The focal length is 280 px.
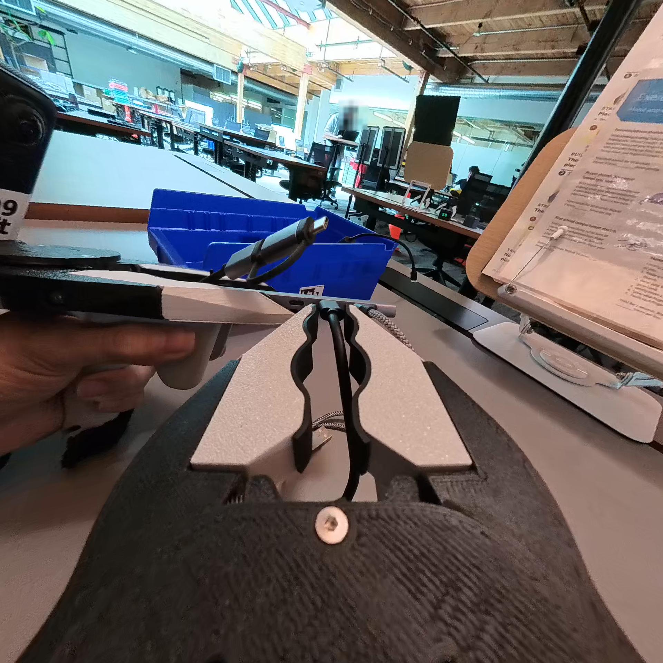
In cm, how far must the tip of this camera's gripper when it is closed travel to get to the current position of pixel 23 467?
20.6

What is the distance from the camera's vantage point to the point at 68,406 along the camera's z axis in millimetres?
156

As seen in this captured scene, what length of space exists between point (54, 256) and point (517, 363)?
486 millimetres

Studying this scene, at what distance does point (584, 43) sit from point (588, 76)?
659.2 cm

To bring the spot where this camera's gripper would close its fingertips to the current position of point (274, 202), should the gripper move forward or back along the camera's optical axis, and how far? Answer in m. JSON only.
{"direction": "forward", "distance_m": 0.331}

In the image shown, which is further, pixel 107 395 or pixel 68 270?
pixel 107 395

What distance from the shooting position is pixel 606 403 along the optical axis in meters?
0.362

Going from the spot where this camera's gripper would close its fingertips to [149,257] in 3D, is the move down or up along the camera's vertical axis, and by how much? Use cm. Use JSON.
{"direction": "up", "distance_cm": 9.8}

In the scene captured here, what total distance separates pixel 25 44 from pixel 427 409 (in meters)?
7.284

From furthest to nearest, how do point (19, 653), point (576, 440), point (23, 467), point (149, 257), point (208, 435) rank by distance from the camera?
point (149, 257) > point (576, 440) > point (23, 467) > point (19, 653) > point (208, 435)

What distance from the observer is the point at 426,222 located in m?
1.812

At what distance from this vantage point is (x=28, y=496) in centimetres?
15.4

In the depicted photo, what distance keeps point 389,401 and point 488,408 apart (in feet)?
0.927

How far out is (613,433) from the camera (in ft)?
1.042

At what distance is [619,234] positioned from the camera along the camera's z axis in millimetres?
302

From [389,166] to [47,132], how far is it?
2.938m

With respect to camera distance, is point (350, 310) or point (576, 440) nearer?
point (350, 310)

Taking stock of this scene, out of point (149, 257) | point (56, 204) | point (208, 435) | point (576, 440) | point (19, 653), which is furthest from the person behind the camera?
point (56, 204)

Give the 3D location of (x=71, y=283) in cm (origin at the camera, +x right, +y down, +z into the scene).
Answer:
(-10.4, -1.9, 11.1)

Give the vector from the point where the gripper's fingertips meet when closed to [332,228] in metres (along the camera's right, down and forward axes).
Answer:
(0.001, -0.178, 0.367)

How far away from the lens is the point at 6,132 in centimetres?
12.8

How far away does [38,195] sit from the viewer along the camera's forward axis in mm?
482

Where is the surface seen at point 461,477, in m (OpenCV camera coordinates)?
(0.029, 0.032, 0.061)

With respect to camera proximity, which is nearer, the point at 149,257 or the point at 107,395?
the point at 107,395

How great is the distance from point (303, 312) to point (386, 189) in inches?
194.53

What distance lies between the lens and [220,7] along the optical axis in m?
4.801

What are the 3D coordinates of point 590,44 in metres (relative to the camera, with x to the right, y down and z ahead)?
(0.513, -0.569, 0.551)
